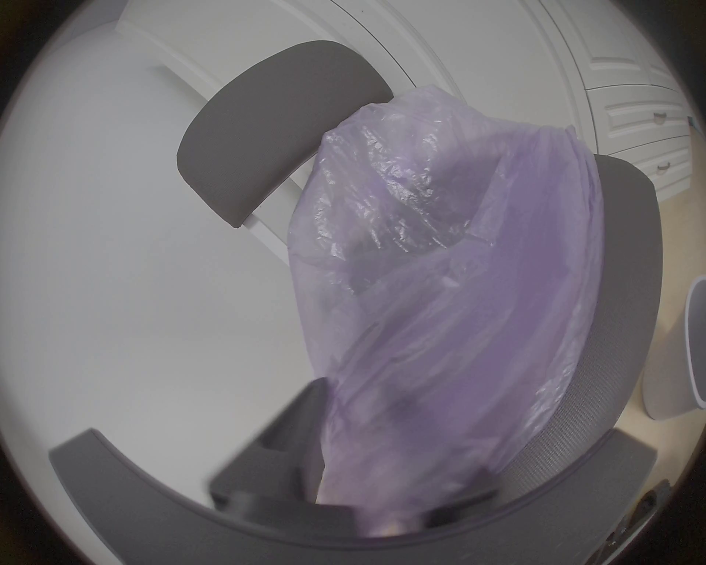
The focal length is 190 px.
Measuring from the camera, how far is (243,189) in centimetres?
24.4

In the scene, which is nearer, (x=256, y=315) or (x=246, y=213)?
(x=246, y=213)

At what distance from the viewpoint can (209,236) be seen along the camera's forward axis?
0.482 m

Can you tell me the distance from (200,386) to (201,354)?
8.8 cm

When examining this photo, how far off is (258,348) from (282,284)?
231 millimetres

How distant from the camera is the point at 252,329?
0.520 m

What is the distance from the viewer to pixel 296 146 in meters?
0.249

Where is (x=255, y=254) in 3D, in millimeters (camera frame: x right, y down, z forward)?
(-327, -97, 596)

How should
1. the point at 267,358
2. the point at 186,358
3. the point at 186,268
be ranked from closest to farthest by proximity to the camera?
the point at 186,358 < the point at 186,268 < the point at 267,358

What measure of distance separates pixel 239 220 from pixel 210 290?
307 millimetres

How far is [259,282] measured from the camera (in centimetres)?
58.3

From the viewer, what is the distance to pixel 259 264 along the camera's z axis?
1.962ft

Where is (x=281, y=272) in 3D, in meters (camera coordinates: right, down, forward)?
(-0.253, -0.040, 0.653)

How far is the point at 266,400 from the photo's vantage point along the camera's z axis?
0.465 meters

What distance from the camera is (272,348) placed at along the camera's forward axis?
548 millimetres

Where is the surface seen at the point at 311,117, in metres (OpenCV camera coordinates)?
(-0.065, -0.262, 0.238)

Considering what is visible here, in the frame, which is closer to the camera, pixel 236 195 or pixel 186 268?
pixel 236 195

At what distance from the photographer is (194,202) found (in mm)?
454

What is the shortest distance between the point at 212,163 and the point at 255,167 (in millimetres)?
69

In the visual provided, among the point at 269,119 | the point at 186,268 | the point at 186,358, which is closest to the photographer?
the point at 269,119

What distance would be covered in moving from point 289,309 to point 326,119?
55.6 cm

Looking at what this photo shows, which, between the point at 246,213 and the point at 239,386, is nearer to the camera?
the point at 246,213

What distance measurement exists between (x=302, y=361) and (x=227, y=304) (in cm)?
30.1
